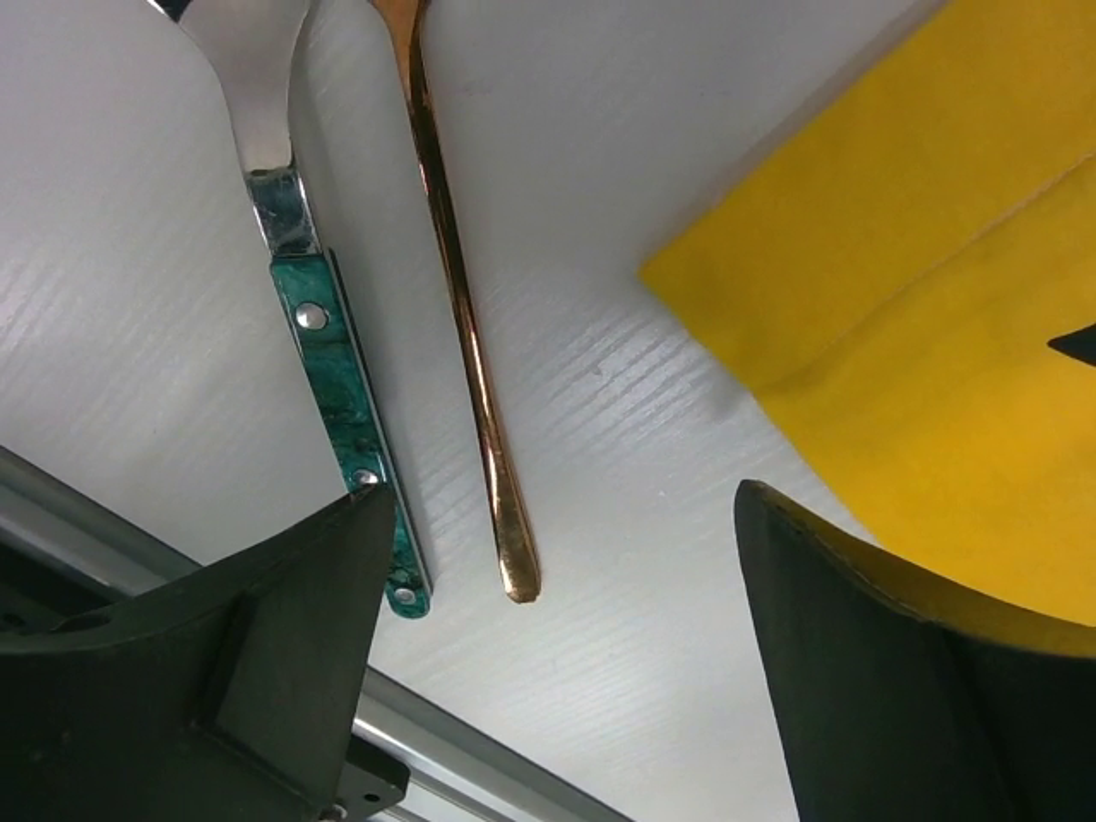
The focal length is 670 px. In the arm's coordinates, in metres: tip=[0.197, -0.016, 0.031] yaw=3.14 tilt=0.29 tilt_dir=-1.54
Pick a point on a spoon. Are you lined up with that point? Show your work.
Spoon: pixel (516, 547)
Spot straight below the gripper: (562, 439)
Gap right in the image ~ -0.013 m
Gap up in the image ~ -0.037 m
Image right, in the arm's axes = (cos(yaw), sin(yaw)) = (cos(3.14), sin(3.14)) = (-1.000, 0.002)
Image up, in the arm's axes = (-sin(yaw), cos(yaw)) = (-0.002, -1.000)
Move = gap right * image right + gap up * image up = -0.013 * (-1.000, 0.002) + (-0.037) * (-0.002, -1.000) = (0.013, 0.037) m
Goal = tip + move = (0.197, -0.016) + (0.013, 0.037) = (0.210, 0.021) m
Length of the move = sqrt(0.013**2 + 0.037**2) = 0.039 m
Lined up (within 0.02 m)? 0.039 >= 0.02, so no
